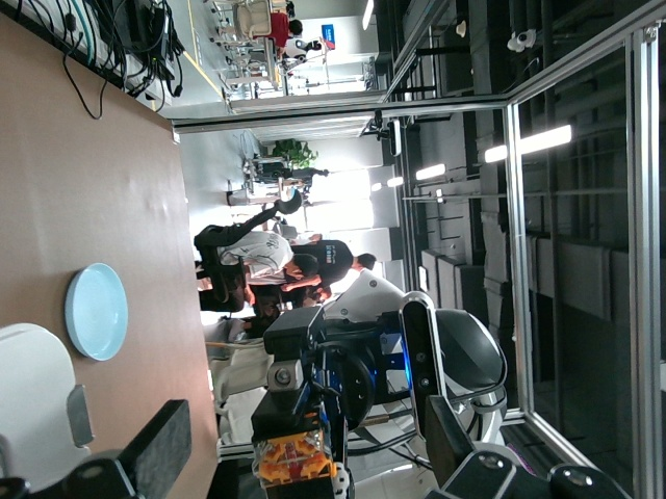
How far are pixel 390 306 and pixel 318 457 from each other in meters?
0.173

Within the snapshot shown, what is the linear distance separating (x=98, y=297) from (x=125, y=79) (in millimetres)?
579

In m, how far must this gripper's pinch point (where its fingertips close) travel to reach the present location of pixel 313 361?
0.137

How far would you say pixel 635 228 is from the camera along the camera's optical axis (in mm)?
888

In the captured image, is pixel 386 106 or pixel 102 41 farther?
pixel 386 106

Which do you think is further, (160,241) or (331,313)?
(160,241)

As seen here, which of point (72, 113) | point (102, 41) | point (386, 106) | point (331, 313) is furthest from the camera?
point (386, 106)

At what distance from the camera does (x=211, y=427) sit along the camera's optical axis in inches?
57.04

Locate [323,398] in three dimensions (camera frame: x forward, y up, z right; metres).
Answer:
(0.294, -0.106, -0.010)

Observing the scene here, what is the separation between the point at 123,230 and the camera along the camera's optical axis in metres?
0.928

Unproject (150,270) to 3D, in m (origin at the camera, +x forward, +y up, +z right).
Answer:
(1.060, -0.044, -0.490)

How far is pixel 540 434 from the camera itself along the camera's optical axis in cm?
139.8

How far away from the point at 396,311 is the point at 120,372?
728mm

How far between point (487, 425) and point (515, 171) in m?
1.114

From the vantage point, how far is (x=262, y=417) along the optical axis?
0.253 m

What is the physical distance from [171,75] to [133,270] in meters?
0.687

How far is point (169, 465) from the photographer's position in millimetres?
131

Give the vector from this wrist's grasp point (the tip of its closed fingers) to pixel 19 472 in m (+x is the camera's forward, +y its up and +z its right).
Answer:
(0.193, -0.133, -0.272)

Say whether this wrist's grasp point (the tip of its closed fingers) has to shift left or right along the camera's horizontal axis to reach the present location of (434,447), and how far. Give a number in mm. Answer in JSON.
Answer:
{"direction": "right", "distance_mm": 44}

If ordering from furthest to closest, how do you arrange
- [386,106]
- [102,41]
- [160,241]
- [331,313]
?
[386,106] > [160,241] > [102,41] > [331,313]

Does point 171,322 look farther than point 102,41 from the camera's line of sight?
Yes

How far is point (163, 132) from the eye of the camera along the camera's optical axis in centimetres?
127.2

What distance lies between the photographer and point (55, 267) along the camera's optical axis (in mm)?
670

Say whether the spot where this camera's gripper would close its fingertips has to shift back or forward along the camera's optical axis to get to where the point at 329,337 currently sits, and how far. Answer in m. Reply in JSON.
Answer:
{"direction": "forward", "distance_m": 0.191}

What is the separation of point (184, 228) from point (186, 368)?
1.542ft

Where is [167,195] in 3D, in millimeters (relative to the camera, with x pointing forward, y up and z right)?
(1244, 180, -524)

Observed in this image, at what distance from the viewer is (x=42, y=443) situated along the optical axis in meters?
0.387
